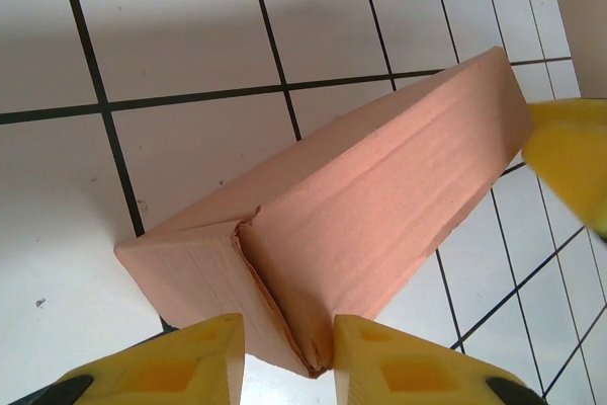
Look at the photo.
how far forward must the claw go to be level with the box at x=363, y=207
Give it in millimetres.
Answer: 22 millimetres
how far should the hand go to the side and up or down to be in front of the box at x=363, y=207
Give it in millimetres.
Answer: Right 20 millimetres, up 22 millimetres
